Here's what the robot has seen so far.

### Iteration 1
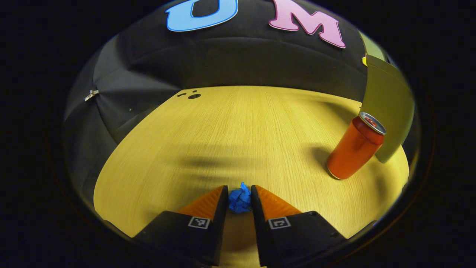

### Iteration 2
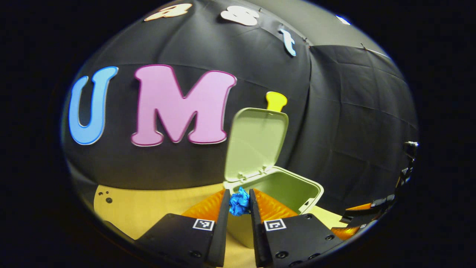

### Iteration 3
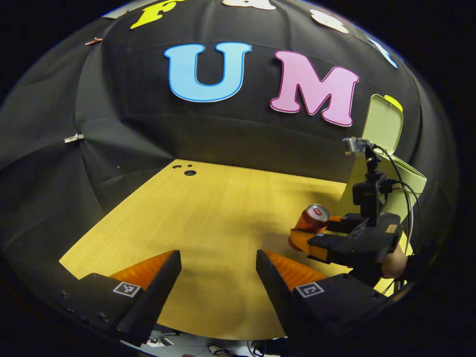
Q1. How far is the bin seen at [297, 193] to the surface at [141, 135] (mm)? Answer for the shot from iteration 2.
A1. 546 mm.

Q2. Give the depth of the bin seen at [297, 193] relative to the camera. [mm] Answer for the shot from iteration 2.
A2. 284 mm.

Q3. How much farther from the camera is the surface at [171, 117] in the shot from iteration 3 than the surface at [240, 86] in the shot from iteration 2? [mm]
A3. 124 mm.

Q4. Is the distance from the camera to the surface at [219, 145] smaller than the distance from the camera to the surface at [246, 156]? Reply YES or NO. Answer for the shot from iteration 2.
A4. NO.

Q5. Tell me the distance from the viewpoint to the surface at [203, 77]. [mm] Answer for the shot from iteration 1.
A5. 427 mm.

